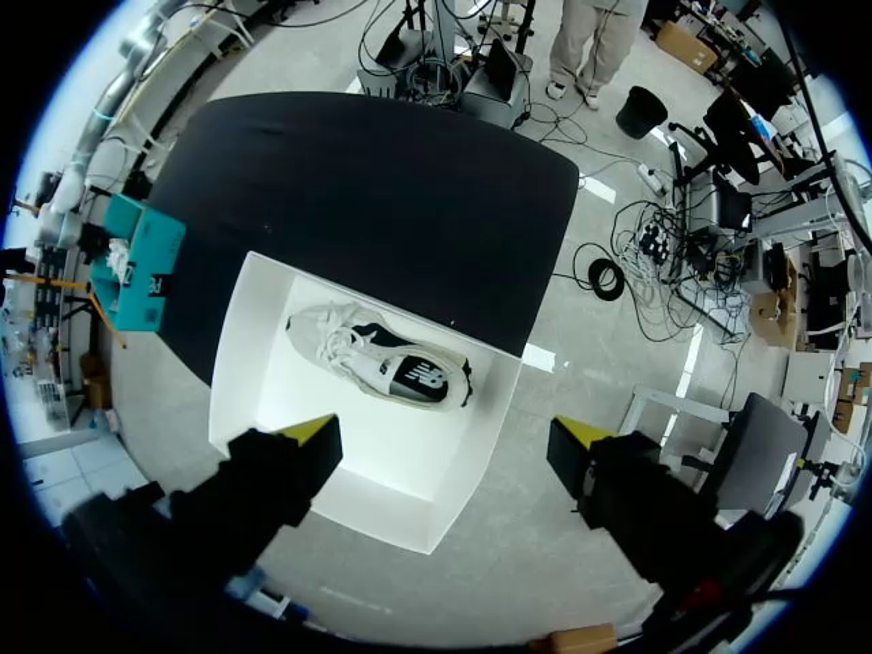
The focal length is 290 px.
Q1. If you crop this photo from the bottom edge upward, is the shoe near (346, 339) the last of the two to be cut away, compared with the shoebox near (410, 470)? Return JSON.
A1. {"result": "yes"}

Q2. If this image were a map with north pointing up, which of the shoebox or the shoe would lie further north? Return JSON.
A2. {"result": "the shoe"}

